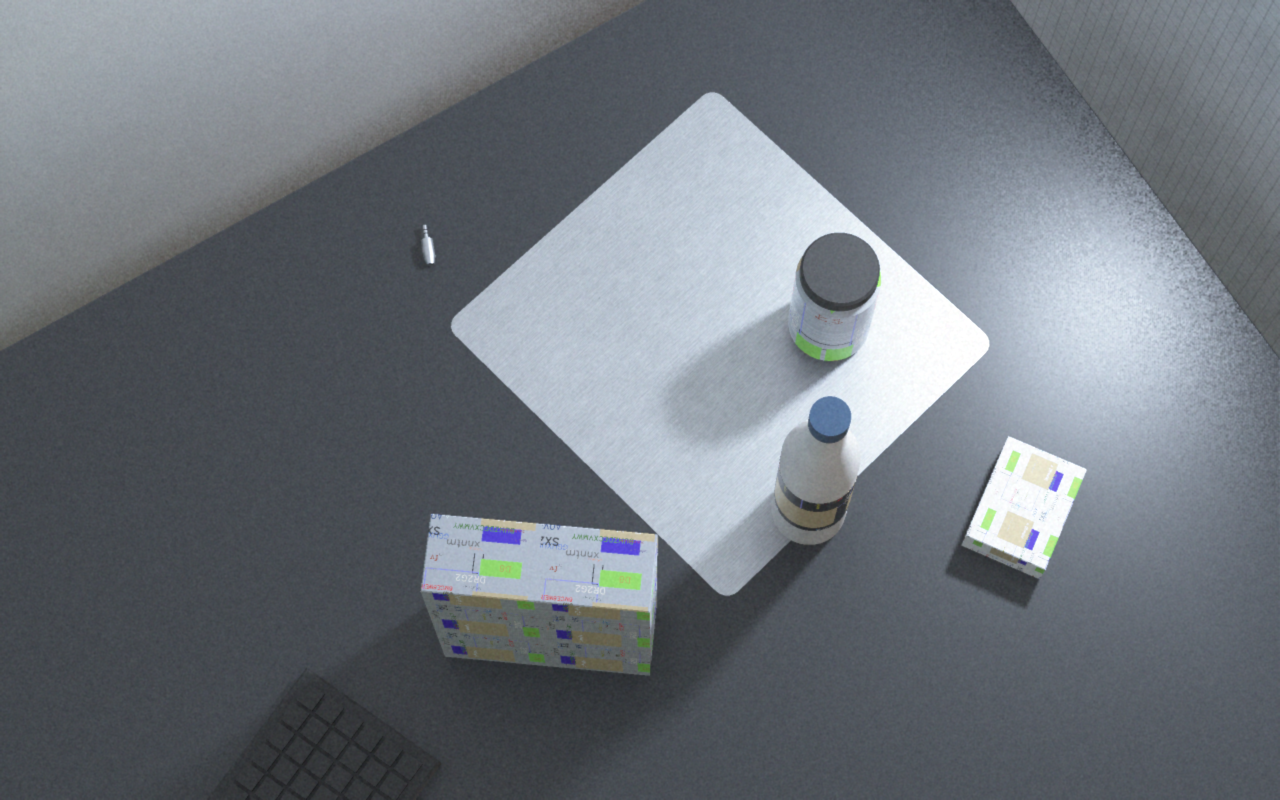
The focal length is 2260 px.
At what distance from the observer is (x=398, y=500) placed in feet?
6.002

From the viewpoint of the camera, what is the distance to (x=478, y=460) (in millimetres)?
1840

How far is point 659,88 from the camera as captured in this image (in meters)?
1.951

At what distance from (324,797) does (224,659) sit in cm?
14.2

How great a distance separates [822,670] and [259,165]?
93.3 centimetres

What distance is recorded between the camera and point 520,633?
168.6 centimetres

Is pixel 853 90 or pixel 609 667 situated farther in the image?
pixel 853 90

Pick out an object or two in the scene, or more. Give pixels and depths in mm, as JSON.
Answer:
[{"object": "jar", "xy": [834, 296], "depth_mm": 1755}, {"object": "plug", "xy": [428, 248], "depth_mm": 1892}]

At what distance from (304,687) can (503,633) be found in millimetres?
181

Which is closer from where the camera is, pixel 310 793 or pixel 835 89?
pixel 310 793

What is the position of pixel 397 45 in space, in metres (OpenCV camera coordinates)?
(-0.249, -0.365, 2.328)

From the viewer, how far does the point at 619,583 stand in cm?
159.4

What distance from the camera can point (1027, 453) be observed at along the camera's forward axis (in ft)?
5.939

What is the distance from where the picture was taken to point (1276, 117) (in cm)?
193.3

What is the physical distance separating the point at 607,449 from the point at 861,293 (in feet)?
0.817

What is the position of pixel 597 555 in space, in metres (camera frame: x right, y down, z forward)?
(-0.030, 0.110, 1.601)

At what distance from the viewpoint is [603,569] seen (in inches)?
62.89

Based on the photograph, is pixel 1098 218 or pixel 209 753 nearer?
pixel 209 753
